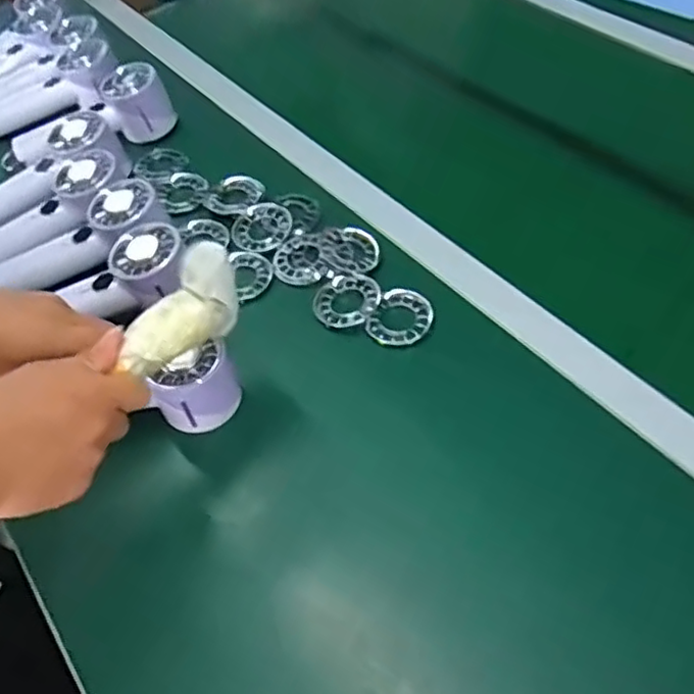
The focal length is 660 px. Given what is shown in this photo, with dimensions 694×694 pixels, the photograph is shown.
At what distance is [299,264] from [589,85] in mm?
722

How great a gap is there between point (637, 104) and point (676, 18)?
18.8 cm

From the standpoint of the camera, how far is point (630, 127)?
1.051 m

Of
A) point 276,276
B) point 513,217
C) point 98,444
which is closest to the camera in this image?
point 98,444

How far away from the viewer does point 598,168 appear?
1057mm

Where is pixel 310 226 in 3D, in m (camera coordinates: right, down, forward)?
(-0.035, -0.118, 0.643)

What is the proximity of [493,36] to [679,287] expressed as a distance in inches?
21.71

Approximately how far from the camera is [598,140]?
110.0 centimetres

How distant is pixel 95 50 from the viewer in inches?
30.05

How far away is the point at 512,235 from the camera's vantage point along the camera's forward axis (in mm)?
1124

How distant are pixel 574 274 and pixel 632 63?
0.328m

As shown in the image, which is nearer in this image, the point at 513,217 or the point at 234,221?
the point at 234,221

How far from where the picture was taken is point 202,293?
1.444 feet

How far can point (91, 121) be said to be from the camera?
0.666 m

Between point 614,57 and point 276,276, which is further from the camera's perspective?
point 614,57

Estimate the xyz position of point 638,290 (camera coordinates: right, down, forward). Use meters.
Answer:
(0.464, -0.090, 1.051)

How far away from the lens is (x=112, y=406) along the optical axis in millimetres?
400

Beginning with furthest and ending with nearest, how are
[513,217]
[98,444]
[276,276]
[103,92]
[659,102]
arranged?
[513,217]
[659,102]
[103,92]
[276,276]
[98,444]

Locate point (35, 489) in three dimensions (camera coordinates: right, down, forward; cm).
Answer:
(-17.4, 7.9, 36.8)

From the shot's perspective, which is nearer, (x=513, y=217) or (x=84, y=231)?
(x=84, y=231)

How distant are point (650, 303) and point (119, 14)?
0.930 meters

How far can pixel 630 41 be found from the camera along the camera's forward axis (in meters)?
0.969

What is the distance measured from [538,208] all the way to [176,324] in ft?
2.684
